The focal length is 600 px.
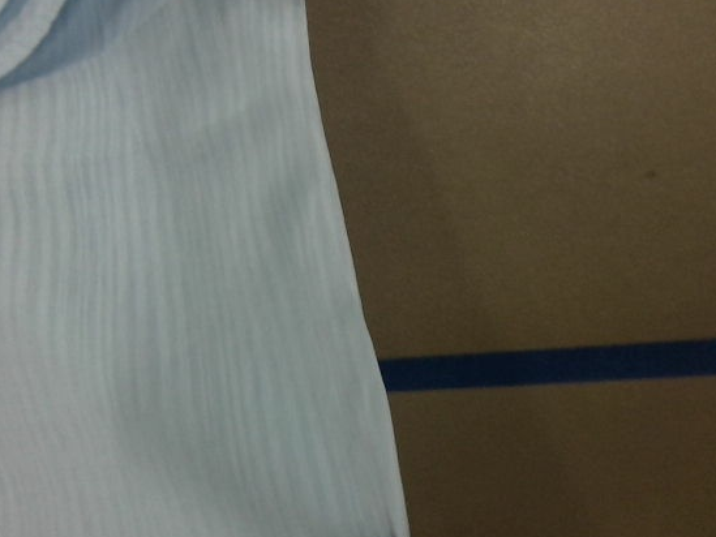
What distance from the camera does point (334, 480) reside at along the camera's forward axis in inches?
6.98

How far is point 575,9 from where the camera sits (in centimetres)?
17.7

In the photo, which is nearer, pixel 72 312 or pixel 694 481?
pixel 694 481

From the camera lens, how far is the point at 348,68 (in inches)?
7.39

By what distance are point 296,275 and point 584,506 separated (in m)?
0.105

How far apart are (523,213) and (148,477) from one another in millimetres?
140

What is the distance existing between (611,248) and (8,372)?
192 mm

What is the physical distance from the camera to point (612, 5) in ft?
0.575

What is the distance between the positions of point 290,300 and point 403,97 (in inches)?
2.82

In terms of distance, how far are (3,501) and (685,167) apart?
0.767ft

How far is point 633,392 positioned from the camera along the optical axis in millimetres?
169

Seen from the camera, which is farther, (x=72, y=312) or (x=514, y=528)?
(x=72, y=312)

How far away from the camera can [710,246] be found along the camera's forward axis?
168mm

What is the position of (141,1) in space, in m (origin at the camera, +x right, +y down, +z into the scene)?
(-0.071, -0.088, 0.196)

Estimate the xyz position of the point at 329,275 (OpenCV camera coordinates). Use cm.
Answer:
(-0.9, 0.2, 18.4)

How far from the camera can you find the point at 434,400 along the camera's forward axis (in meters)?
0.178

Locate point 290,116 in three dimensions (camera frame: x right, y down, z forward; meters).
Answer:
(-0.021, -0.047, 0.186)

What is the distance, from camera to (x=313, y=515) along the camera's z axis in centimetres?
17.7

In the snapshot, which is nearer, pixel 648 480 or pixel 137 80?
pixel 648 480

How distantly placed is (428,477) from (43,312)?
13.3 cm

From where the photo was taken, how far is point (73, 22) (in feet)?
0.655
